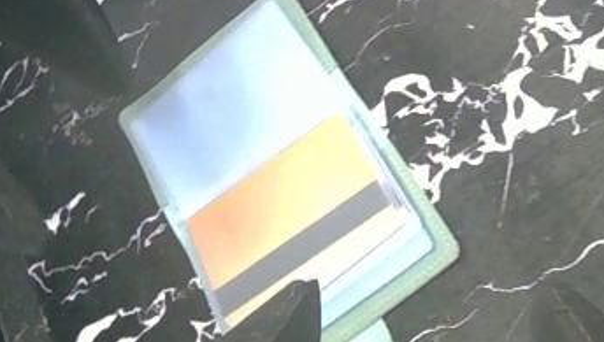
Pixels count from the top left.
the point at column 146, row 311 distance from lens (centimeters): 35.6
the point at column 58, row 104 distance from lens (centimeters): 42.0
the point at column 469, row 137 distance from lens (centimeters): 30.0
the point at column 72, row 53 distance from lens (centimeters): 31.3
